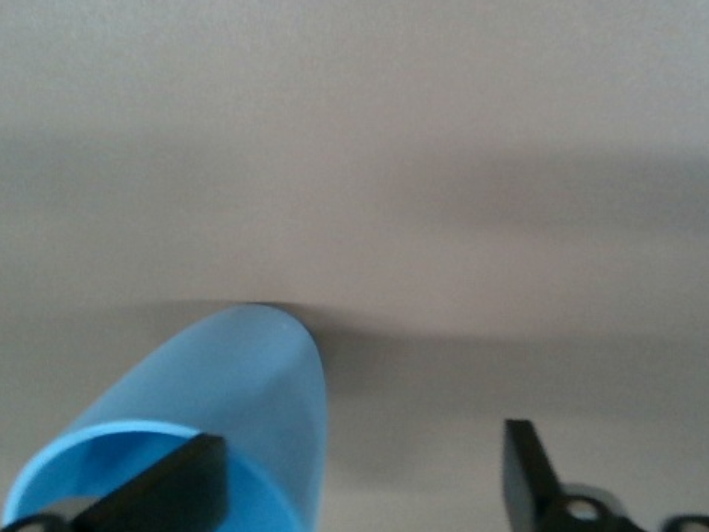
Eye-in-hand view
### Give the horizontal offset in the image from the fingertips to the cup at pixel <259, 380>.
left: 3.3 centimetres

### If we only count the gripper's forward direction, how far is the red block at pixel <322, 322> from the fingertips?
no red block in view

